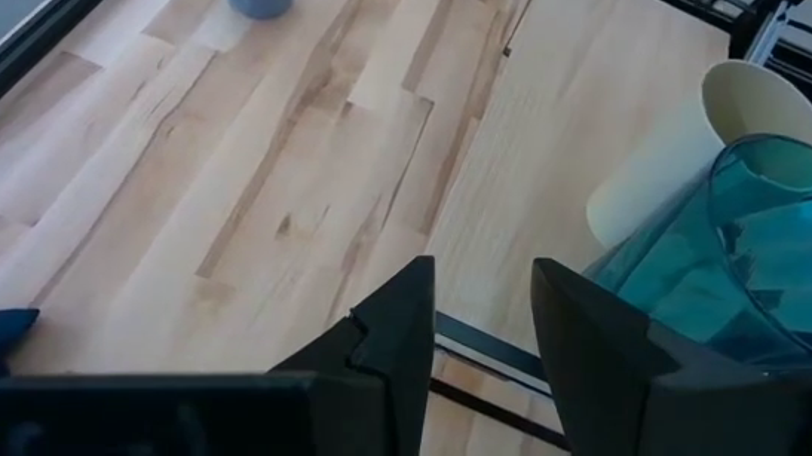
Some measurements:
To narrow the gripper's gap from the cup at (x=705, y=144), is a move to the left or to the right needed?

right

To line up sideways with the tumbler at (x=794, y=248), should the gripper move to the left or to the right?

right

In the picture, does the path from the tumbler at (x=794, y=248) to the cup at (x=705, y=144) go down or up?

up

